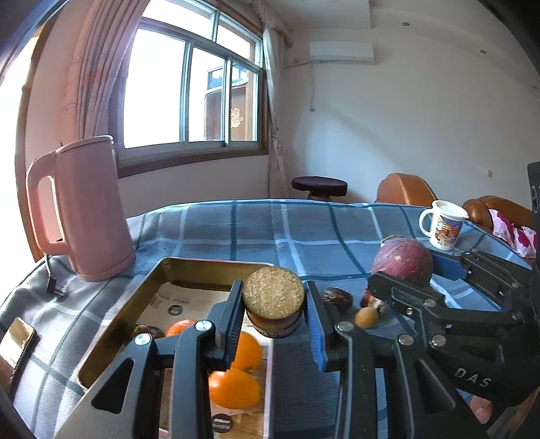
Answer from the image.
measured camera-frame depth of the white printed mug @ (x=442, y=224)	35cm
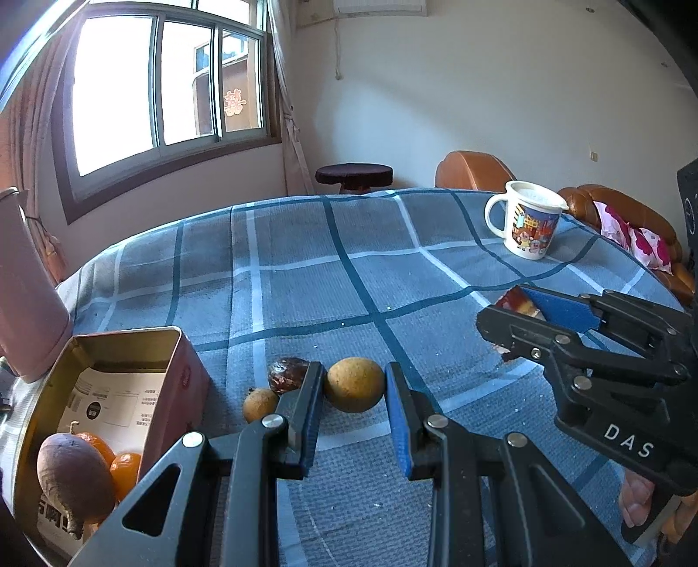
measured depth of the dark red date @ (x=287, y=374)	15cm
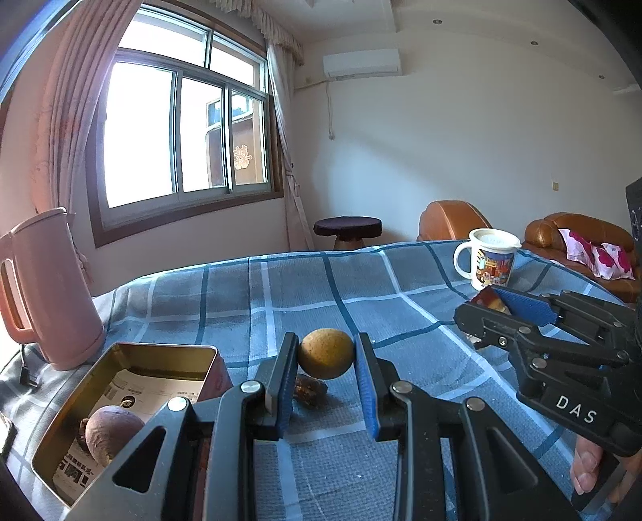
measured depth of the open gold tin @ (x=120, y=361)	20cm
